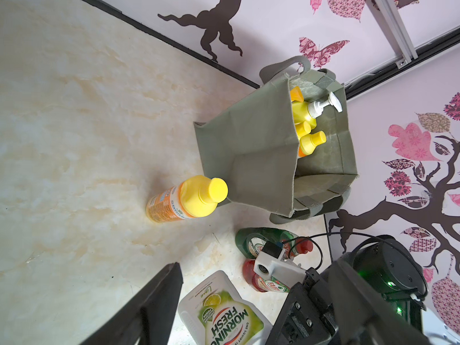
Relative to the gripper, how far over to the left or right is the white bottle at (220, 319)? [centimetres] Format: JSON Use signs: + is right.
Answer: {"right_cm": -4.6}
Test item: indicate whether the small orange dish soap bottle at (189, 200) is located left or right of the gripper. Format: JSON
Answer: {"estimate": "left"}
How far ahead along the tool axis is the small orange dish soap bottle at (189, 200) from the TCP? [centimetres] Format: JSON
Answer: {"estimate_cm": 13.8}
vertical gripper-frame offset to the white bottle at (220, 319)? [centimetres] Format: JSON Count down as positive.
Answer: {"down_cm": 20.7}
